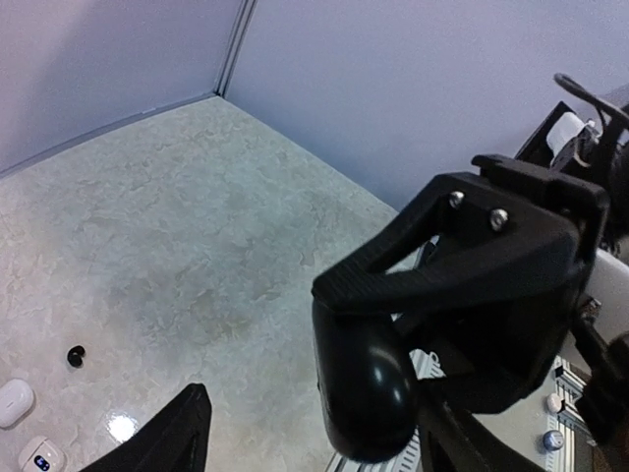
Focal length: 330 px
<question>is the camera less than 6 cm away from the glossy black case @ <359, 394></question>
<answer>Nope</answer>
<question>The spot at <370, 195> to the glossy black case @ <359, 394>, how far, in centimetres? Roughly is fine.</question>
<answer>78 cm</answer>
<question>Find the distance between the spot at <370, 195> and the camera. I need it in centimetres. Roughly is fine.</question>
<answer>84 cm</answer>
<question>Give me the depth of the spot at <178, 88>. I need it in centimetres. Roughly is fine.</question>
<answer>79 cm</answer>
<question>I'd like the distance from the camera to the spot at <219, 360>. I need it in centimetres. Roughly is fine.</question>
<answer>41 cm</answer>
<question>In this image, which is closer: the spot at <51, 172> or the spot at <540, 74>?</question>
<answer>The spot at <51, 172></answer>
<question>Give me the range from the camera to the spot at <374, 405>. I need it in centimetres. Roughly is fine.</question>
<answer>8 cm</answer>
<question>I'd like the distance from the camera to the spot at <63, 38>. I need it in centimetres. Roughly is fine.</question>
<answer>41 cm</answer>
